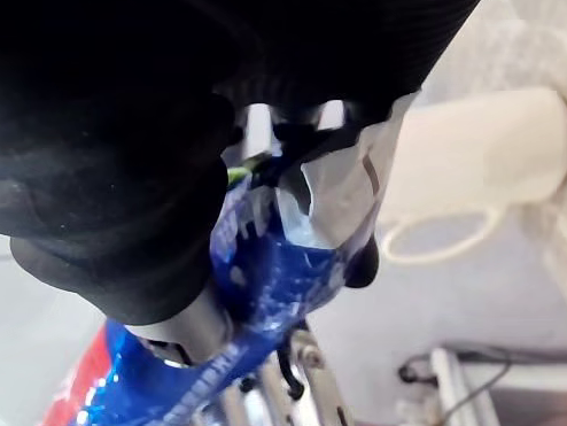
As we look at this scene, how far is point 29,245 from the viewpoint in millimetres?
60

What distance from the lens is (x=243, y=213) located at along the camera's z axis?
0.08m

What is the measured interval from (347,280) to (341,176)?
1.32 inches

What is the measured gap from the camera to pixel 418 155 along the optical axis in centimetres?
26.0

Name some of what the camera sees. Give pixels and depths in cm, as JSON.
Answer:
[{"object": "blue tube", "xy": [125, 395], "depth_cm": 9.1}]

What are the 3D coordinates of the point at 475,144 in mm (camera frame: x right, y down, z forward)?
(131, -47, 253)

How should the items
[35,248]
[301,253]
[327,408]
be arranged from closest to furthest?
[35,248], [301,253], [327,408]

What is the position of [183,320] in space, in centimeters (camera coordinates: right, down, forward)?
(-2.2, 2.4, 7.4)

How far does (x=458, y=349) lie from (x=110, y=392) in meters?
0.99

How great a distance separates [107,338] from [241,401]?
5.9cm

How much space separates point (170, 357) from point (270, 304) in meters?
0.03

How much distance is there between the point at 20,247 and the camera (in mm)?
62

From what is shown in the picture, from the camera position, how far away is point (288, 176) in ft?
0.24

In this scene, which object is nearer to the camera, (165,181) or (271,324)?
(165,181)

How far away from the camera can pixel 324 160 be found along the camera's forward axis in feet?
0.24

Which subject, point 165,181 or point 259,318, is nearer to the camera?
point 165,181

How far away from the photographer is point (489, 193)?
0.826 feet

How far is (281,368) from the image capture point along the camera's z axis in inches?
5.01
